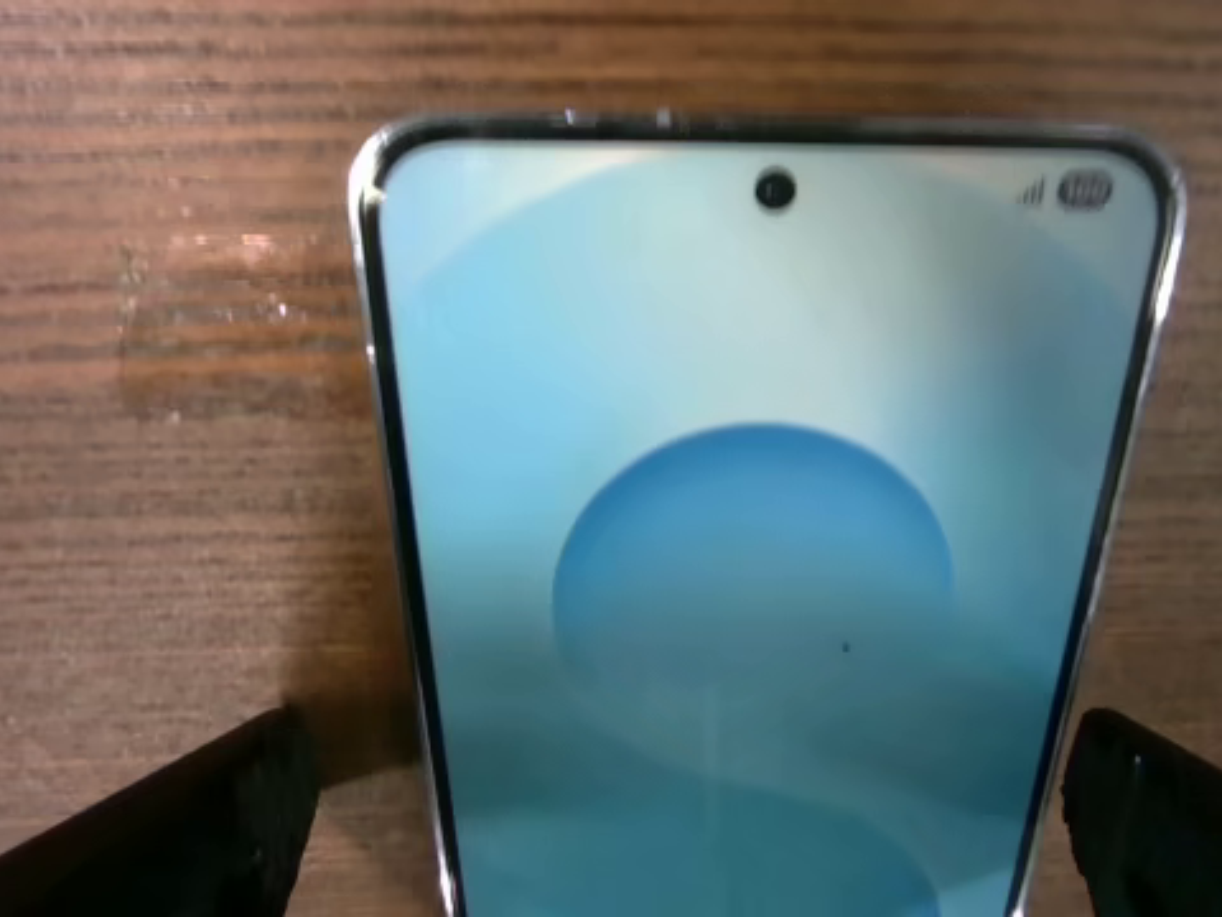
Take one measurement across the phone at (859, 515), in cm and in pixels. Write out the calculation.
Real size: about 7.5 cm
Edges: (395, 515), (1111, 515)
Size in pixels = 1111 - 395 = 716 px
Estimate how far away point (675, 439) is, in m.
0.080
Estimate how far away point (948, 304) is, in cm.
7.7
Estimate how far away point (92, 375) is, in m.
0.080
